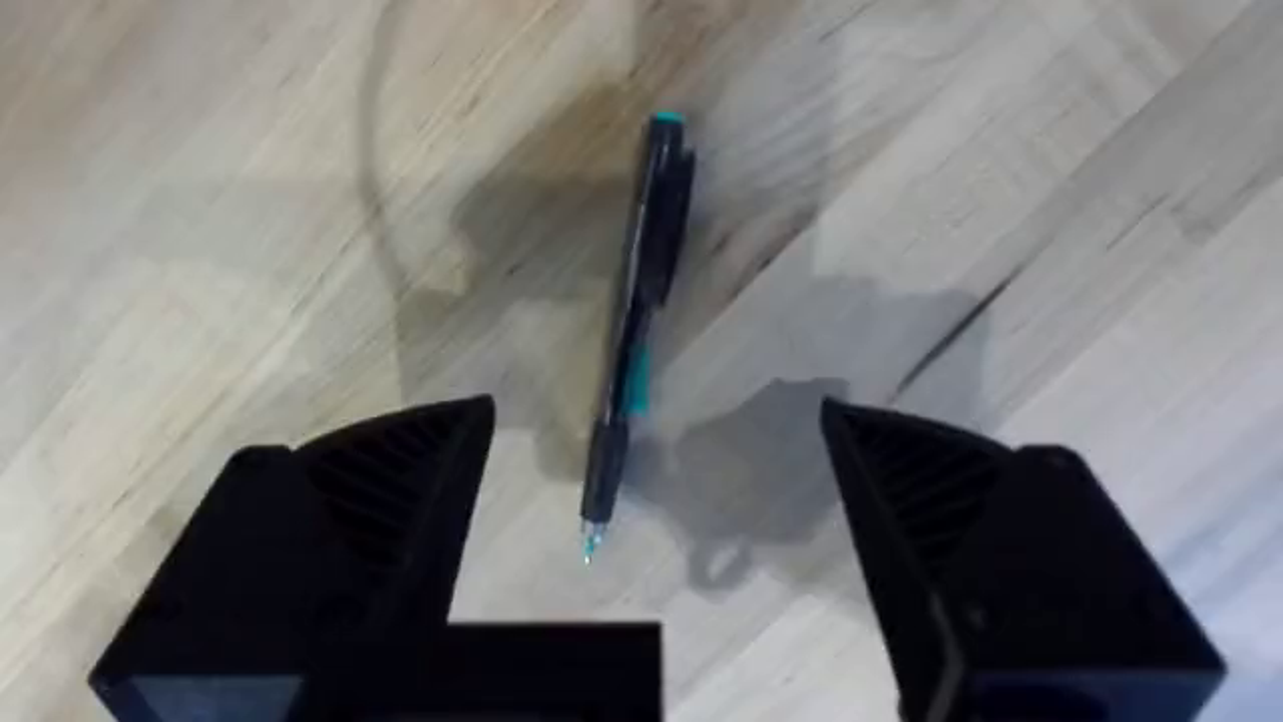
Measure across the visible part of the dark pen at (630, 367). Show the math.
Physical size ~ 14.1 cm
Endpoints: (599, 544), (676, 114)
Apparent size = sqrt((676 - 599)**2 + (544 - 114)**2) = 437 px
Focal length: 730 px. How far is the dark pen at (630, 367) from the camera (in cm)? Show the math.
Depth = focal length * physical size / apparent size = 730 * 14.1 / 437 = 23.6 cm
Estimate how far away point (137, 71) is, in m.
0.21
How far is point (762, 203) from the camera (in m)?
0.22
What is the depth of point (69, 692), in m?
0.27
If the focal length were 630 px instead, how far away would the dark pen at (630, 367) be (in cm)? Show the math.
Depth = focal length * physical size / apparent size = 630 * 14.1 / 437 = 20.3 cm
